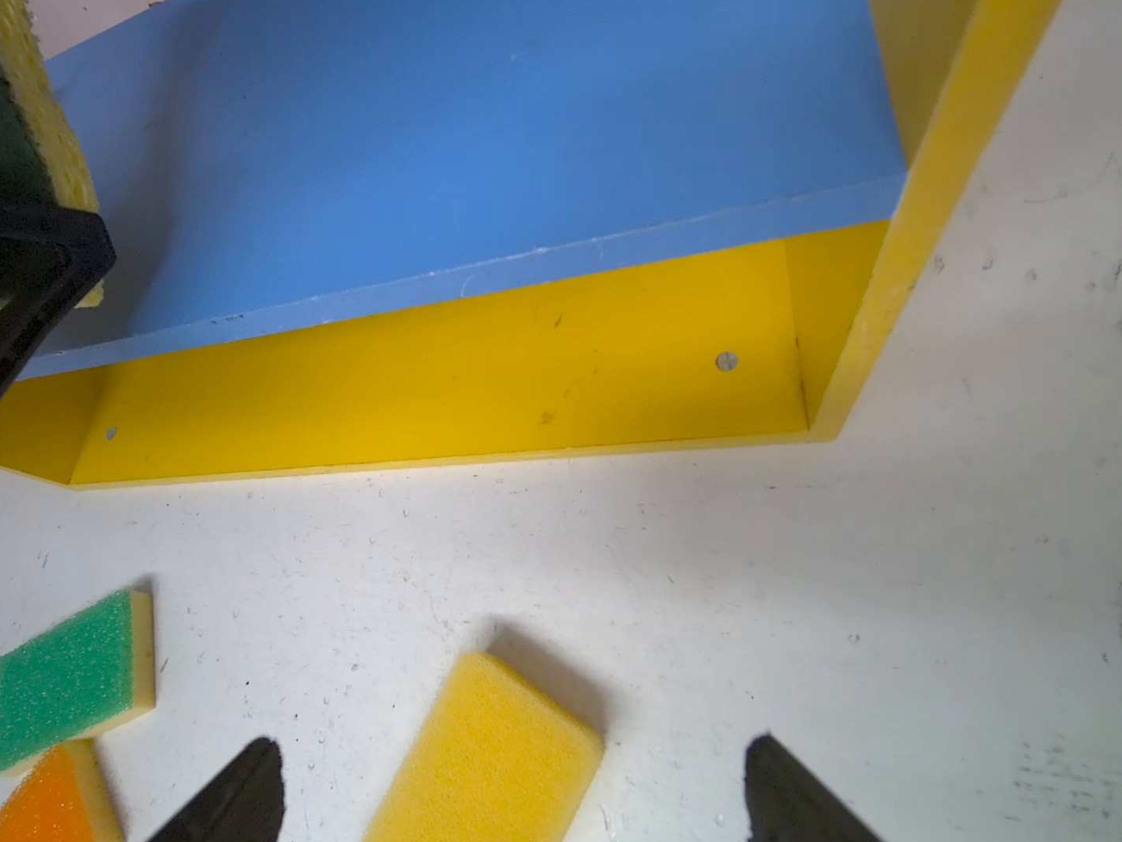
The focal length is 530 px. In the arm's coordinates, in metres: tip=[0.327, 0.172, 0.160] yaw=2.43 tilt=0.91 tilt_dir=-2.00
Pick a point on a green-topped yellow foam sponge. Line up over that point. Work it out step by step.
Green-topped yellow foam sponge: pixel (74, 682)
Going straight down, the gripper lands at: (630, 724)
Offset right in the picture ≈ -0.323 m
Offset up in the picture ≈ 0.020 m
Picture right, in the arm's axes = (cos(yaw), sin(yaw)) = (cos(2.43), sin(2.43)) = (-0.757, 0.653)
Picture up, in the arm's axes = (-sin(yaw), cos(yaw)) = (-0.653, -0.757)
Move = offset right · picture right + offset up · picture up = -0.323 · (-0.757, 0.653) + 0.020 · (-0.653, -0.757) = (0.231, -0.226) m
New position = tip + move = (0.327, 0.172) + (0.231, -0.226) = (0.558, -0.054) m
Distance to move = √(0.231² + (-0.226)²) = 0.323 m
Lined up to begin with (within 0.02 m)? 0.323 ≥ 0.02, so no
